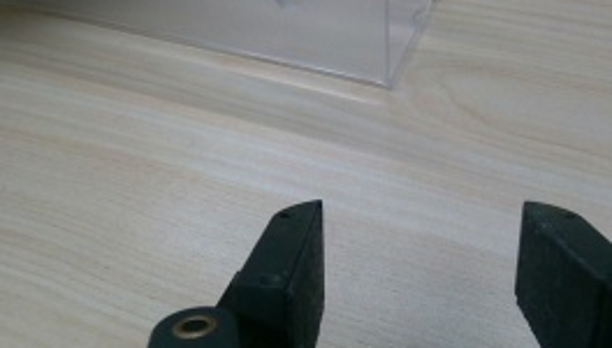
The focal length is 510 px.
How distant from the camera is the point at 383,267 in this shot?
144mm

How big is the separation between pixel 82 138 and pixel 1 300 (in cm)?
6.4

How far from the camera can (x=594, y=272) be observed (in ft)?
0.22

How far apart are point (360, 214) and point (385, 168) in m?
0.02

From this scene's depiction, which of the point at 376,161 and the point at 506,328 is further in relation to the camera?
the point at 376,161

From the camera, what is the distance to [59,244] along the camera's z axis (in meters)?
0.17

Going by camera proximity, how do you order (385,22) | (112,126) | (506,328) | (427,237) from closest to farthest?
1. (506,328)
2. (427,237)
3. (385,22)
4. (112,126)

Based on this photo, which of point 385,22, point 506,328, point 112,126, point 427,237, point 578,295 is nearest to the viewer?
point 578,295

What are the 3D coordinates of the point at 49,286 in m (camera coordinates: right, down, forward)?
(-0.074, 0.033, 0.158)

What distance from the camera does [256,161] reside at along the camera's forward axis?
0.18 meters

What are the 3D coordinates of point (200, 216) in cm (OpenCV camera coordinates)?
(-3.3, 1.4, 16.6)

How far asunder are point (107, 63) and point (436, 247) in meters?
0.16

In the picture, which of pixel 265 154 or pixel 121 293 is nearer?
pixel 121 293

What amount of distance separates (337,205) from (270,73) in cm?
7.0

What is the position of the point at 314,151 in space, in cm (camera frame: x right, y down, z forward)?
(0.3, -0.7, 17.6)

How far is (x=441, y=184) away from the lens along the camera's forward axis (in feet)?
0.52

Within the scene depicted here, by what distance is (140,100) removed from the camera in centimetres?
20.5

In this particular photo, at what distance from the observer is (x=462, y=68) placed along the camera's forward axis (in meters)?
0.19

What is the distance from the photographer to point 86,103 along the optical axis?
0.21 metres

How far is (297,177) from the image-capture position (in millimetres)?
170

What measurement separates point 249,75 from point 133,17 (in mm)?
60

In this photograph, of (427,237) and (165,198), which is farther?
(165,198)

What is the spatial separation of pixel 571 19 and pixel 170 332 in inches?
8.02
